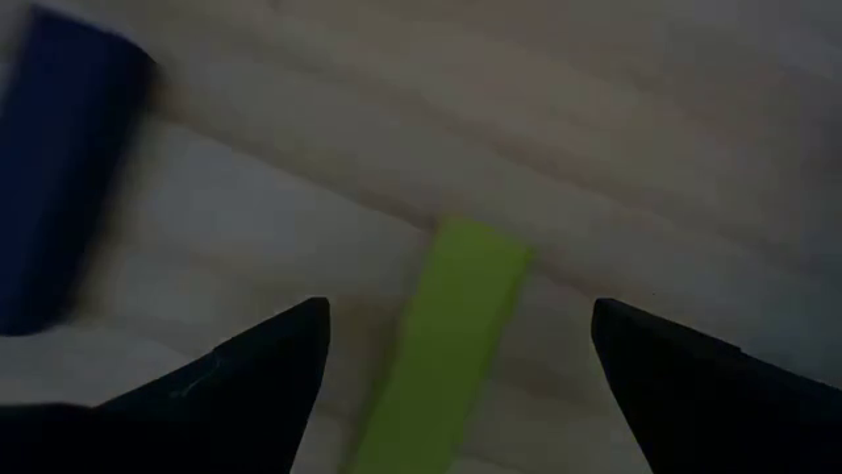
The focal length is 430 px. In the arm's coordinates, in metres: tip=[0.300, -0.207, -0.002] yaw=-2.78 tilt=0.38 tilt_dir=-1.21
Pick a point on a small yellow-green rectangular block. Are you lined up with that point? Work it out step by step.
Small yellow-green rectangular block: pixel (446, 335)
Where the gripper would land: (463, 309)
Gap right in the picture ≈ -0.004 m
Gap up in the picture ≈ -0.007 m
Picture right, in the arm's axes = (cos(yaw), sin(yaw)) = (cos(-2.78), sin(-2.78)) = (-0.935, -0.354)
Picture up, in the arm's axes = (-sin(yaw), cos(yaw)) = (0.354, -0.935)
Move = gap right × picture right + gap up × picture up = -0.004 × (-0.935, -0.354) + (-0.007) × (0.354, -0.935) = (0.001, 0.008) m
Goal = tip + move = (0.300, -0.207) + (0.001, 0.008) = (0.301, -0.199) m
Length of the move = √(0.001² + 0.008²) = 0.008 m
Lined up (within 0.02 m)? 0.008 < 0.02, so yes
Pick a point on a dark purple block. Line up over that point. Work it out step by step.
Dark purple block: pixel (53, 173)
Where the gripper would land: (463, 309)
Gap right in the picture ≈ -0.097 m
Gap up in the picture ≈ 0.034 m
Picture right, in the arm's axes = (cos(yaw), sin(yaw)) = (cos(-2.78), sin(-2.78)) = (-0.935, -0.354)
Picture up, in the arm's axes = (-sin(yaw), cos(yaw)) = (0.354, -0.935)
Move = gap right × picture right + gap up × picture up = -0.097 × (-0.935, -0.354) + 0.034 × (0.354, -0.935) = (0.103, 0.003) m
Goal = tip + move = (0.300, -0.207) + (0.103, 0.003) = (0.403, -0.204) m
Length of the move = √(0.103² + 0.003²) = 0.103 m
Lined up to begin with (within 0.02 m)? 0.103 ≥ 0.02, so no
